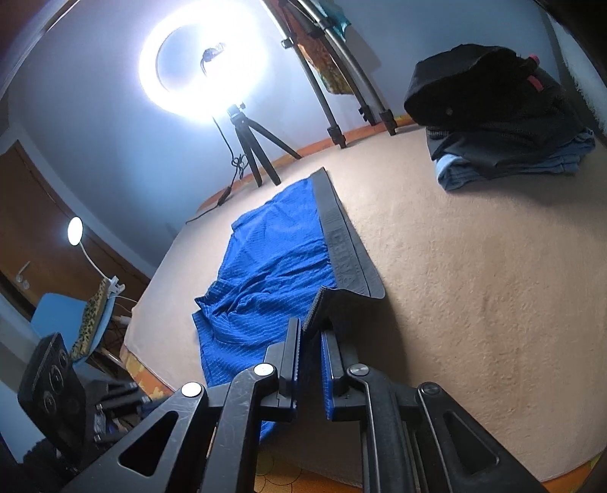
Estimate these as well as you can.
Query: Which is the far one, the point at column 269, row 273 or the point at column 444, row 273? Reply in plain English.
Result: In terms of distance to the camera, between the point at column 269, row 273 and the point at column 444, row 273 the larger belongs to the point at column 269, row 273.
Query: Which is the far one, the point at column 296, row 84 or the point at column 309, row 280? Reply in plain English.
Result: In terms of distance to the camera, between the point at column 296, row 84 and the point at column 309, row 280 the larger belongs to the point at column 296, row 84.
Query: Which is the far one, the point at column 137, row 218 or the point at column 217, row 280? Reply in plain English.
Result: In terms of distance to the camera, between the point at column 137, row 218 and the point at column 217, row 280 the larger belongs to the point at column 137, row 218.
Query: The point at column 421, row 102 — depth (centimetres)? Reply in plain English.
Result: The camera depth at the point at column 421, row 102 is 20.1 cm.
